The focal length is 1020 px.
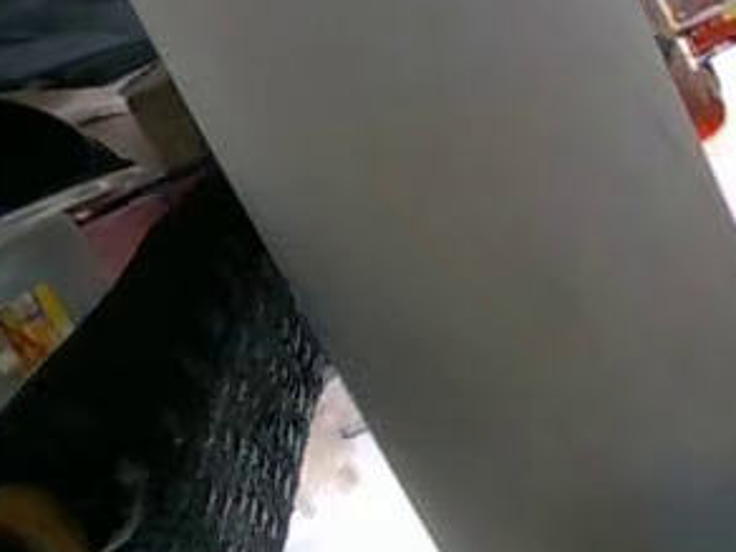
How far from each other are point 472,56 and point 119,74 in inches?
33.43

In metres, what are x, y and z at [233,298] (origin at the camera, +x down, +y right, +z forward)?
(0.001, -0.010, 0.077)

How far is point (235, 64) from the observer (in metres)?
0.073

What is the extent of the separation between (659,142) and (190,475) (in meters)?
0.040

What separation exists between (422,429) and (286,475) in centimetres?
1.6

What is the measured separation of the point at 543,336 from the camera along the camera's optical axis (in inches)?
2.87

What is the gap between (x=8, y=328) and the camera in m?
0.776

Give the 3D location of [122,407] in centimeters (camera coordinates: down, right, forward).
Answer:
(0.8, -1.5, 6.6)

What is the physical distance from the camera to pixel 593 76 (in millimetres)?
70

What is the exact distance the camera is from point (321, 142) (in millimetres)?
72

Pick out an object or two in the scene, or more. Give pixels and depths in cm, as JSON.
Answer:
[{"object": "leg", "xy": [409, 132], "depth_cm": 7.0}]

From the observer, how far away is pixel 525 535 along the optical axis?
80 millimetres

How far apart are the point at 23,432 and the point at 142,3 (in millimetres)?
31

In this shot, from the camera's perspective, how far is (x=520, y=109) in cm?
6.9

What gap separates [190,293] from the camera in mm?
75
